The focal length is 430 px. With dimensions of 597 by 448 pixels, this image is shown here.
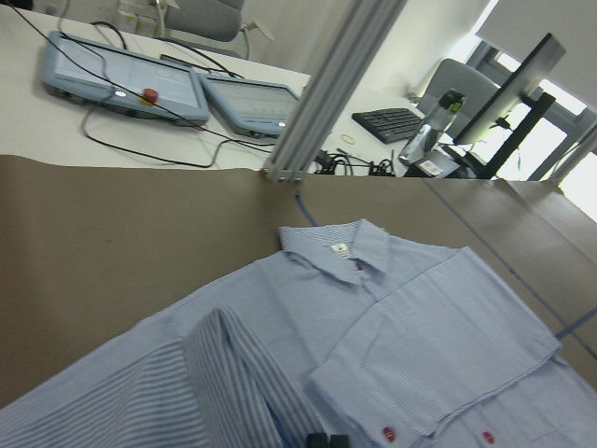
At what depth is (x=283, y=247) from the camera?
1.755 feet

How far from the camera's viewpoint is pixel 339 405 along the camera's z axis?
391 millimetres

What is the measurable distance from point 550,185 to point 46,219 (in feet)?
4.932

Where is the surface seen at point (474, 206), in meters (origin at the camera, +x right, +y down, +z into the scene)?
(0.387, -0.044, 0.958)

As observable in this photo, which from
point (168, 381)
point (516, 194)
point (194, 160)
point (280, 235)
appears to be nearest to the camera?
point (168, 381)

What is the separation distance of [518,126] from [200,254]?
114.6cm

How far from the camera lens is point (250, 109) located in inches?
38.82

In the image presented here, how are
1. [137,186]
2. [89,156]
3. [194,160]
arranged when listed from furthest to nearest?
[194,160]
[89,156]
[137,186]

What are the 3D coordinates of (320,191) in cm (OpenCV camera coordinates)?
(3.4, -5.5, 68.6)

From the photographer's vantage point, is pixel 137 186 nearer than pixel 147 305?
No

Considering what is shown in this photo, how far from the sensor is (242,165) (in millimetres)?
846

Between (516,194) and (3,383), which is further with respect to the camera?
(516,194)

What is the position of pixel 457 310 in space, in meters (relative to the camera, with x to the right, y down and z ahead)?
(0.222, 0.117, 0.609)

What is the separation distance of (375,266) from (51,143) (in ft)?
1.674

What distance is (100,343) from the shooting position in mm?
340

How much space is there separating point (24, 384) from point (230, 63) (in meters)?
1.079

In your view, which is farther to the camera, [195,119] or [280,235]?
[195,119]

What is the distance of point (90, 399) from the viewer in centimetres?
30.0

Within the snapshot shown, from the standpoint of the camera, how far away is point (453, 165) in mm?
1233

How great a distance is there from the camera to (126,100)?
77.6cm

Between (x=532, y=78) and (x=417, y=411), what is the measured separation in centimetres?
105.1

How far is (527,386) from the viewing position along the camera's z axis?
1.775ft

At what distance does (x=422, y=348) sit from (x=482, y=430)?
0.103 m
